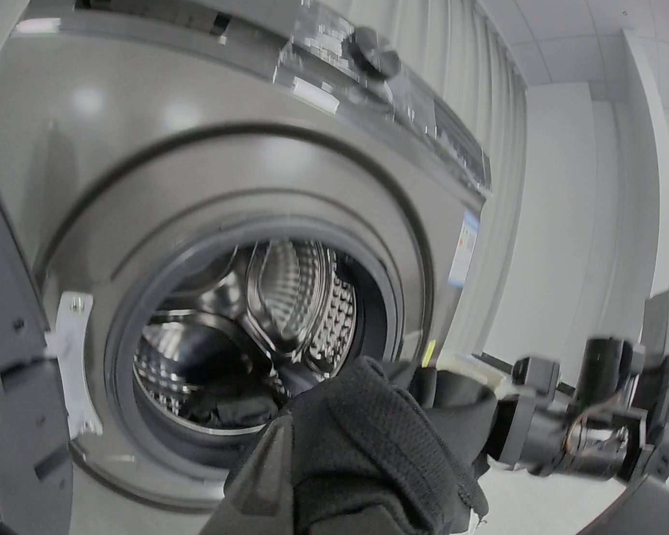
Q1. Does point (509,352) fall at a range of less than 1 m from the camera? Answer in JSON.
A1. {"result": false}

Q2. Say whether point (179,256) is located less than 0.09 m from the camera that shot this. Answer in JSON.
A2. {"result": false}

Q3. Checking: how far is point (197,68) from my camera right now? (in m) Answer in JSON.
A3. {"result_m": 0.132}

